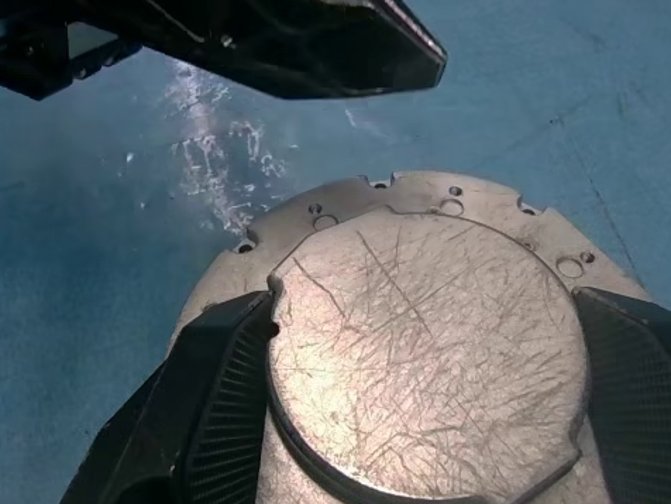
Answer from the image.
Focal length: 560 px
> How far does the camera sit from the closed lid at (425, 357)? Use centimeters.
9 cm
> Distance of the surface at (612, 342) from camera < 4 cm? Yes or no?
no
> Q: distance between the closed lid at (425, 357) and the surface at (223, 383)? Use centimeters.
3 cm
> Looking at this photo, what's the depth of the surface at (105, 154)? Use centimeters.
19 cm
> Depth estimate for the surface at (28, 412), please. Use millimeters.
140 mm
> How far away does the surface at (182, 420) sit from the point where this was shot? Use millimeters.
66 mm
